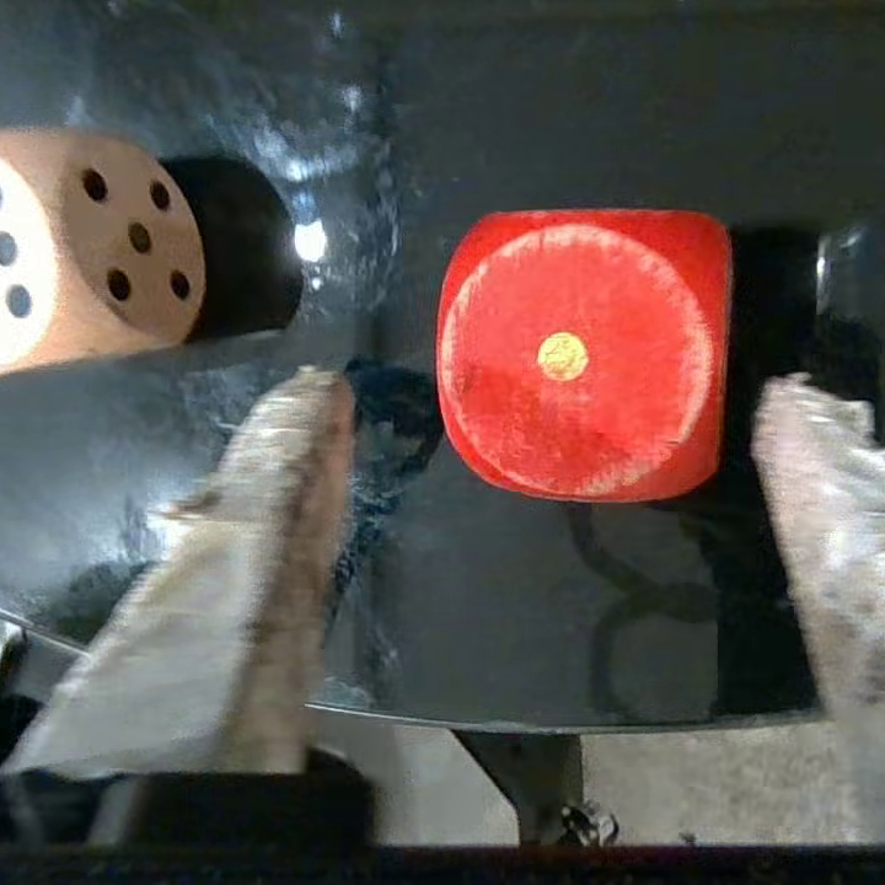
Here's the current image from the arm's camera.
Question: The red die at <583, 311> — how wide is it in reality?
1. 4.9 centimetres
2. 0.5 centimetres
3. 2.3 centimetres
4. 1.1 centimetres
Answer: 1

